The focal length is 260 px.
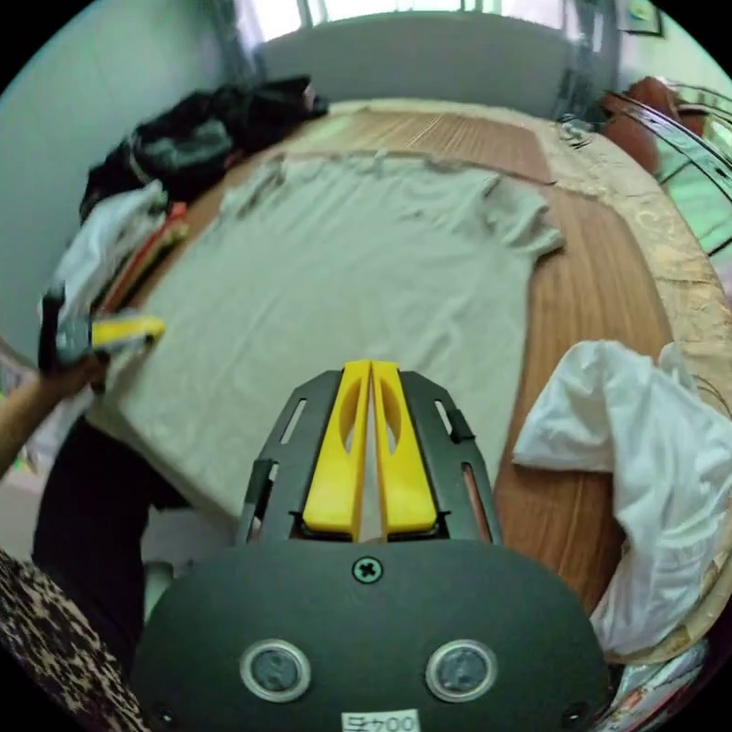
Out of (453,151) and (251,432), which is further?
(453,151)

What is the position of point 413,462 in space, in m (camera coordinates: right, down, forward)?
(0.014, 0.029, 0.072)

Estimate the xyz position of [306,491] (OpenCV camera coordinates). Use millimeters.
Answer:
(-17, 35, 65)

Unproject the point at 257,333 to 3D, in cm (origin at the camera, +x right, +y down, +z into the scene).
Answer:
(-14.4, -4.3, 32.4)

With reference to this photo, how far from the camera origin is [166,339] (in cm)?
35.6

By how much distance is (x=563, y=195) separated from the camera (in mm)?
409

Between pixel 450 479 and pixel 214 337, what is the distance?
37.0cm

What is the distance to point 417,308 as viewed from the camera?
0.305 metres

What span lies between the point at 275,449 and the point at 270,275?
1.189ft

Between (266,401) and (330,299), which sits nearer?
(266,401)

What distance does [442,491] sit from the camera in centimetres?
6.3

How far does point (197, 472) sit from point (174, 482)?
0.065 m

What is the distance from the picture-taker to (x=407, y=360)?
0.901ft

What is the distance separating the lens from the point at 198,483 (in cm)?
24.1

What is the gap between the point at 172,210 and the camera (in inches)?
18.65

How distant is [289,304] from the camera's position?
0.339 metres

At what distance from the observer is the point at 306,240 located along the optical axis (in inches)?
15.82

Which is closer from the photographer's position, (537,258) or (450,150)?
(537,258)

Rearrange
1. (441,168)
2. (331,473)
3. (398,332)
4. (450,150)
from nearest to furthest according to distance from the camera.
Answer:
(331,473) → (398,332) → (441,168) → (450,150)

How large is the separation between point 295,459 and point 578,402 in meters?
0.266

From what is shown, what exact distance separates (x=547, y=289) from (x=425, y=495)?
0.369m

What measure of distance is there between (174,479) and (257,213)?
52.0 cm

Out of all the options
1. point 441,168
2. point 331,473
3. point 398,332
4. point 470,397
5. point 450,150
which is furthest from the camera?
point 450,150
